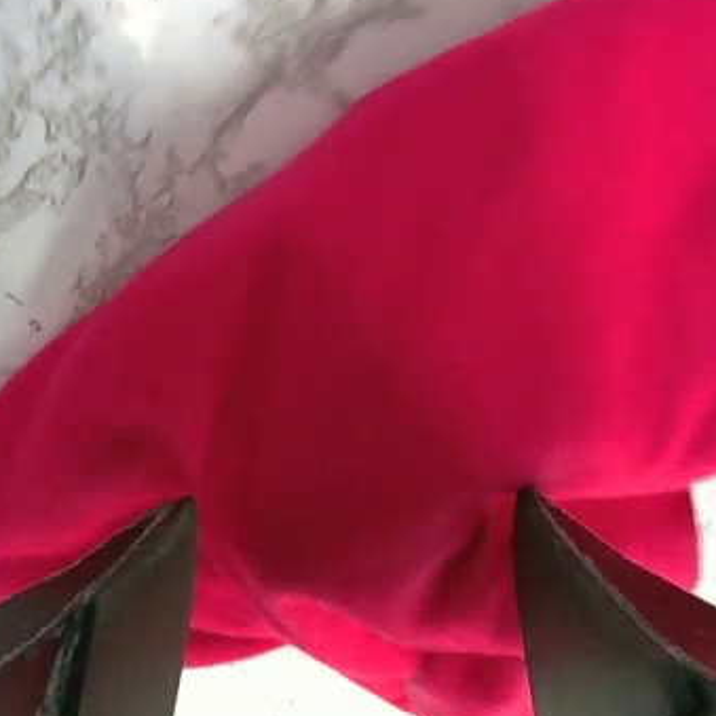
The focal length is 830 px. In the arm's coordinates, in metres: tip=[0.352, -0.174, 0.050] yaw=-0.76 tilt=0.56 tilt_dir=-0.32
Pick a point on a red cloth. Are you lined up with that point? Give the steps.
Red cloth: pixel (679, 222)
Going straight down, the gripper lands at: (351, 514)
Gap right in the picture ≈ 0.063 m
Gap up in the picture ≈ 0.044 m
Picture right, in the arm's axes = (cos(yaw), sin(yaw)) = (cos(-0.76), sin(-0.76)) = (0.725, -0.689)
Picture up, in the arm's axes = (-sin(yaw), cos(yaw)) = (0.689, 0.725)
Move = gap right · picture right + gap up · picture up = 0.063 · (0.725, -0.689) + 0.044 · (0.689, 0.725) = (0.076, -0.012) m
New position = tip + move = (0.352, -0.174) + (0.076, -0.012) = (0.428, -0.186) m
Distance to move = √(0.076² + (-0.012)²) = 0.077 m
Lined up (within 0.02 m)? 0.077 ≥ 0.02, so no
